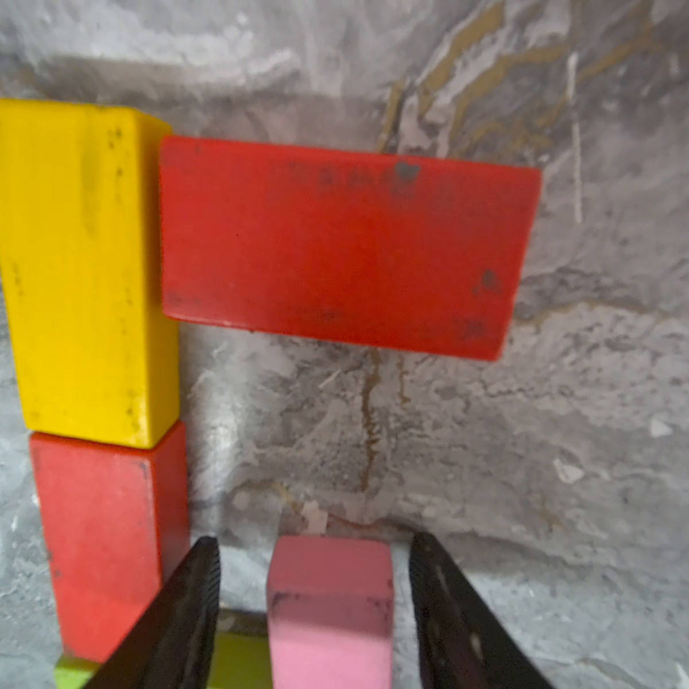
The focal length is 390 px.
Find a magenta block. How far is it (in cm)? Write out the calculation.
Position in the image: (330, 577)
Edges: (267, 612), (393, 612)
Span in the image = 393 - 267 = 126 px
True span ≈ 2.8 cm
Distance = focal length × true span / span in the image = 390 × 2.8 / 126 = 8.7 cm
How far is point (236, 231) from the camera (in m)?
0.065
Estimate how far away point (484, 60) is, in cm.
6.7
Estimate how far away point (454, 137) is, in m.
0.071
